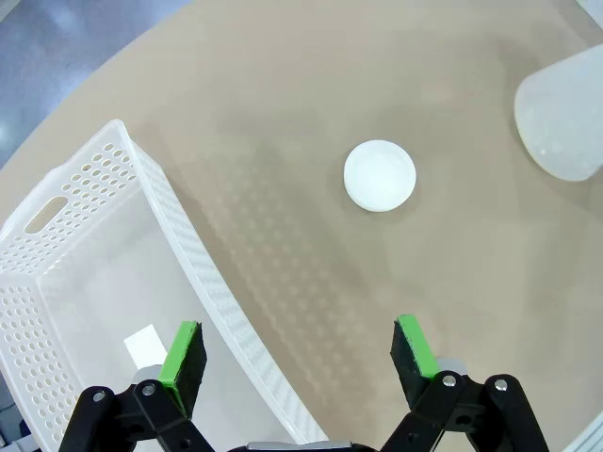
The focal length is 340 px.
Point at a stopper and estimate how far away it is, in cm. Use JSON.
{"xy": [379, 176], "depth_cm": 24.7}
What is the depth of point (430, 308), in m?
0.24
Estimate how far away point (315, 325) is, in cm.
24.6
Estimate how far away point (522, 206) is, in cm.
24.0
